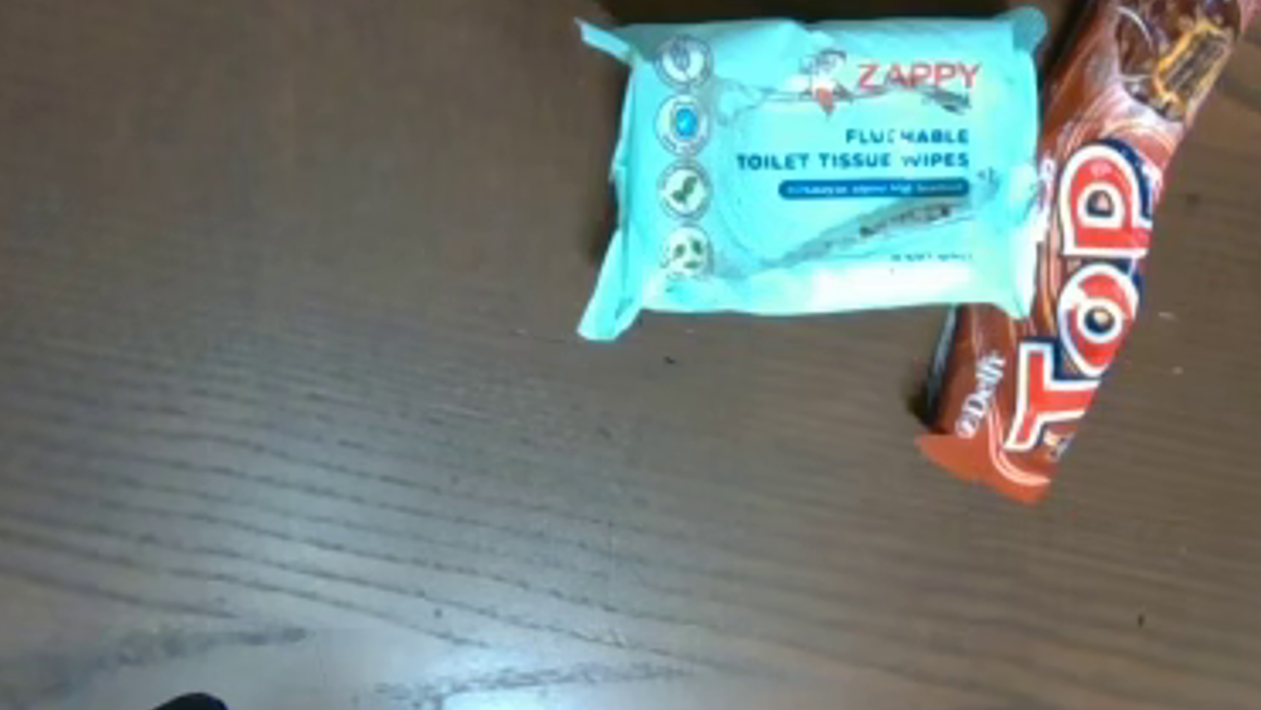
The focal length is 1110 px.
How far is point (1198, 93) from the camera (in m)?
0.296
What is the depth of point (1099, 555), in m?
0.344
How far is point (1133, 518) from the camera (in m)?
0.344
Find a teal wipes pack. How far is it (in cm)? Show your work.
Position in the image: (831, 144)
Edge pixels: (612, 181), (1033, 167)
Size in the image = √((1033 - 612)² + (181 - 167)²) = 421 px
Actual size ≈ 10.9 cm
Distance from the camera = focal length × actual size / size in the image = 1110 × 10.9 / 421 = 28.7 cm
